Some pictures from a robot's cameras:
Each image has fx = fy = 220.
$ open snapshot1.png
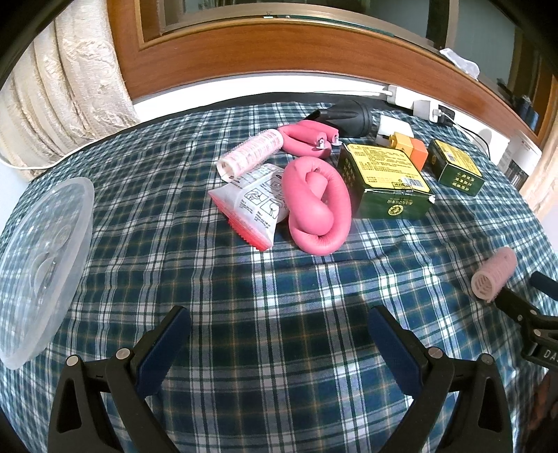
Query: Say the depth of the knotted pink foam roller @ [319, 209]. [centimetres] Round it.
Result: 11
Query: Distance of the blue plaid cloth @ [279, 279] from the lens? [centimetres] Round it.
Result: 13
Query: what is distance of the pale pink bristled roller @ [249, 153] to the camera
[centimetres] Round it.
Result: 17
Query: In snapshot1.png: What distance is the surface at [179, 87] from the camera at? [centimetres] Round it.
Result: 29
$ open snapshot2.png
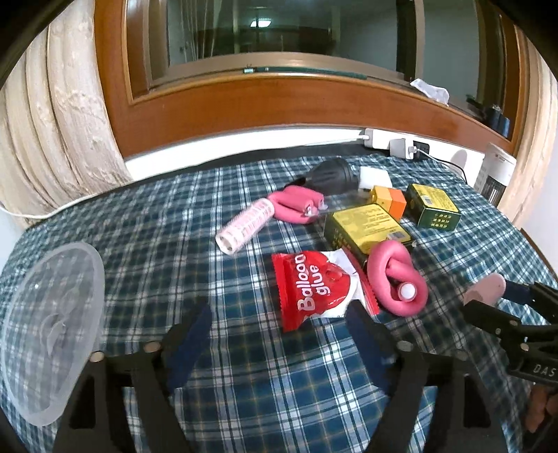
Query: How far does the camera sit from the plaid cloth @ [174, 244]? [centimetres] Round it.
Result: 22
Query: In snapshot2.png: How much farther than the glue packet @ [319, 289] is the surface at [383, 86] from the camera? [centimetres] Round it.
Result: 19
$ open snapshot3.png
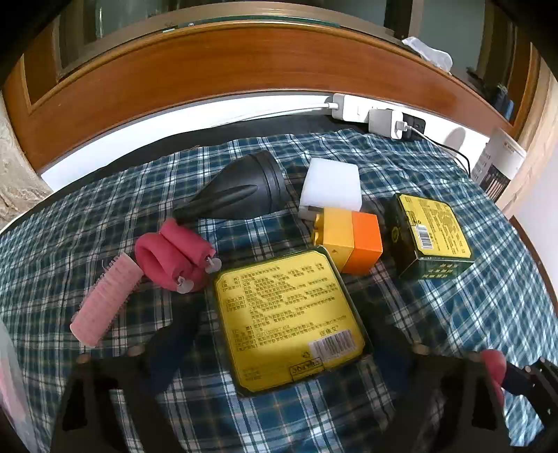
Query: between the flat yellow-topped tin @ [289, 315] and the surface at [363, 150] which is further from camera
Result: surface at [363, 150]
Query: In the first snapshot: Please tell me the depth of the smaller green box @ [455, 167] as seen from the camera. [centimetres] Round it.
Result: 17
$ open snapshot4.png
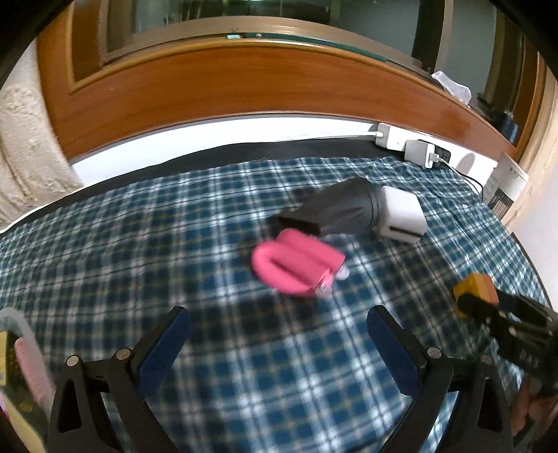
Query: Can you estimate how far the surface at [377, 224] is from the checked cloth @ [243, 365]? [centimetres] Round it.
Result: 17
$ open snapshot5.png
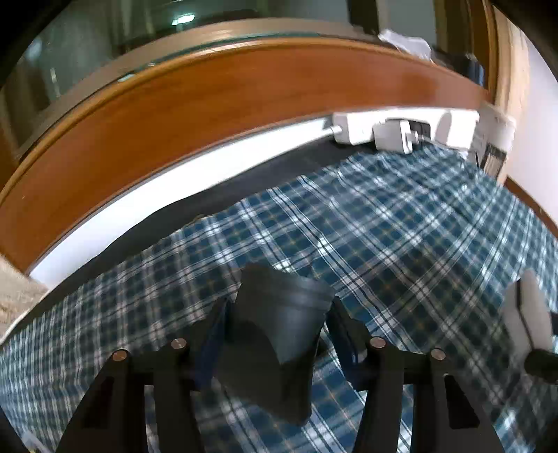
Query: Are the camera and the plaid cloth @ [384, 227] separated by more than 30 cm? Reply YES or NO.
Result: NO
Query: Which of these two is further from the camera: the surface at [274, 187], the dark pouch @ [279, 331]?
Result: surface at [274, 187]
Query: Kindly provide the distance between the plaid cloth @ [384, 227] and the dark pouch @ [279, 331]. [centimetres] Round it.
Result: 14
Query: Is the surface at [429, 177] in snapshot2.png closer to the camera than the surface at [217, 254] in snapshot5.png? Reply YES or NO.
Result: NO
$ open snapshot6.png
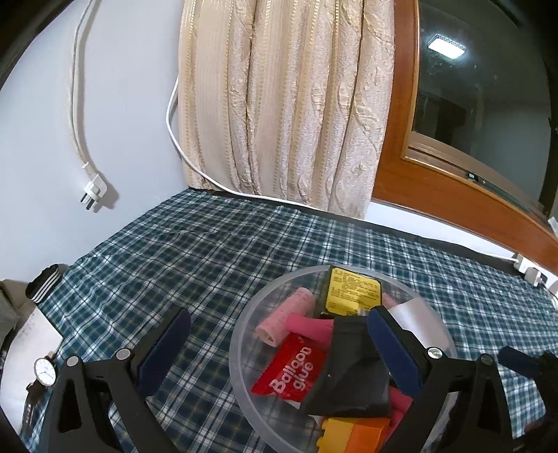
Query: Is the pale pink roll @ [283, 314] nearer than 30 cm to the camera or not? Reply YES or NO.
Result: YES
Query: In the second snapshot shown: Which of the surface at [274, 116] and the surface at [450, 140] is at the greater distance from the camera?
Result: surface at [450, 140]
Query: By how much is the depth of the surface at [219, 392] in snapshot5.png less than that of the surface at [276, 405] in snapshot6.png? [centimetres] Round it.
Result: 3
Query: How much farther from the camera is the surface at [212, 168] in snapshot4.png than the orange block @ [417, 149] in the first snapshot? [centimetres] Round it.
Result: 7
